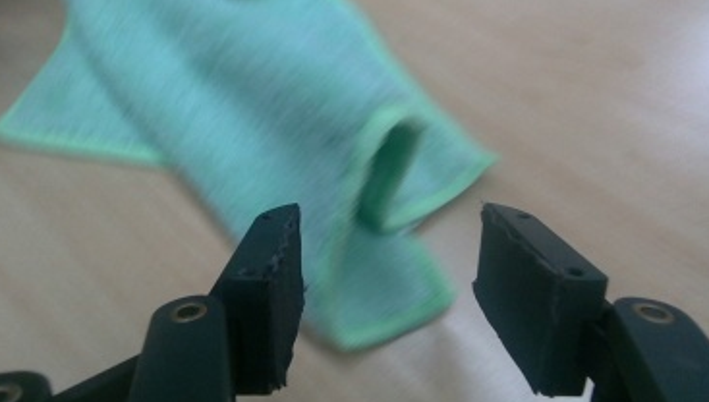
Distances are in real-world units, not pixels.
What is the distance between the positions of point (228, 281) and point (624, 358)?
62 millimetres

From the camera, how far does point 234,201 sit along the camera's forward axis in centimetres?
16.9

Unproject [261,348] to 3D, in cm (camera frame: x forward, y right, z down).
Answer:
(7.0, -1.6, 2.5)

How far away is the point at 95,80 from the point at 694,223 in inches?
10.85

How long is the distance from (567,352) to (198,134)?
162mm

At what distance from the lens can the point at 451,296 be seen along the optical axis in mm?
150

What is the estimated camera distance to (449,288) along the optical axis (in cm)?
15.2

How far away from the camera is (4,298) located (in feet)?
0.54

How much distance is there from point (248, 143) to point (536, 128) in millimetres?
124

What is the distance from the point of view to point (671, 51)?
0.20 metres

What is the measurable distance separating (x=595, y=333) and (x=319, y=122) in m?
0.12

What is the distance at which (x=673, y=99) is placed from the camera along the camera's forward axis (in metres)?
0.18

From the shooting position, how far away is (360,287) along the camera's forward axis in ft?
0.49

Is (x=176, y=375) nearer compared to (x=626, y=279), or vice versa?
(x=176, y=375)

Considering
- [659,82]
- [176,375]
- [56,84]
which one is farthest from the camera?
[56,84]

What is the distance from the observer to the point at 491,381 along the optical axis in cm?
13.6

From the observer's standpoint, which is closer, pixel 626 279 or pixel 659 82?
pixel 626 279

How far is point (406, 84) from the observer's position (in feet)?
0.66

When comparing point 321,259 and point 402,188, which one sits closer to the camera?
point 321,259

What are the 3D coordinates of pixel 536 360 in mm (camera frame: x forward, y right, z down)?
(77, 34, 30)

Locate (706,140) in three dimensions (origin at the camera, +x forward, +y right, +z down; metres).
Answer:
(0.173, 0.146, -0.025)

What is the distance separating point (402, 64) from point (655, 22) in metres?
0.13

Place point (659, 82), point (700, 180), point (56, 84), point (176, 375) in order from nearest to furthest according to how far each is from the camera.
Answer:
point (176, 375), point (700, 180), point (659, 82), point (56, 84)
